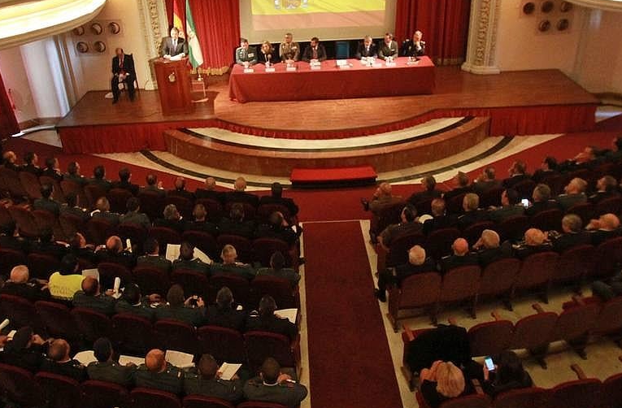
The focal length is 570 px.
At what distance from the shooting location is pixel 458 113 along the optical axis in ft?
33.6

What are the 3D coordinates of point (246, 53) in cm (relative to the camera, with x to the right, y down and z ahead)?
(-127, -301, 1122)

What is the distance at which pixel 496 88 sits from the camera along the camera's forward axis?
1103cm

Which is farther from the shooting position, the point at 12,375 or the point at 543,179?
the point at 543,179

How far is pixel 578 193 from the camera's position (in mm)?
6465

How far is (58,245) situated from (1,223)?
202 centimetres

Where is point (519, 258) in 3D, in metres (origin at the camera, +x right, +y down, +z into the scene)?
(2.04, 0.53, 5.50)

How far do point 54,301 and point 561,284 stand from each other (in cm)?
506

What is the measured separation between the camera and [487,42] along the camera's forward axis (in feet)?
38.8

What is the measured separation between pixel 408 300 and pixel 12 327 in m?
3.71

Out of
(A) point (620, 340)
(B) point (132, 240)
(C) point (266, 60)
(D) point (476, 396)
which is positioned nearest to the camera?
(D) point (476, 396)

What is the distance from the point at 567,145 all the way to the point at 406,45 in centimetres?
362

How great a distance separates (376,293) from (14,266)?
3754 millimetres

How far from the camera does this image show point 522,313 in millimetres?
5707

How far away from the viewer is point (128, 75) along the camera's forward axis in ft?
37.6

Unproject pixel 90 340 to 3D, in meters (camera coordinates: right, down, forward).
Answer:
(-2.05, 1.26, 5.38)

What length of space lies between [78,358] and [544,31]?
35.4 ft

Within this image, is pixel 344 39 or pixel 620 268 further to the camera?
pixel 344 39

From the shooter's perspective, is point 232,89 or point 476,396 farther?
point 232,89

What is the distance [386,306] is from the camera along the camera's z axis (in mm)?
5930

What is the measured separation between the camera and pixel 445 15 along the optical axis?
40.5 feet

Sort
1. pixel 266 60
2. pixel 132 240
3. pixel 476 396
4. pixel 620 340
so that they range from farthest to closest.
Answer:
pixel 266 60 > pixel 132 240 > pixel 620 340 > pixel 476 396

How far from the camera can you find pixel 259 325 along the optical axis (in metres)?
4.81
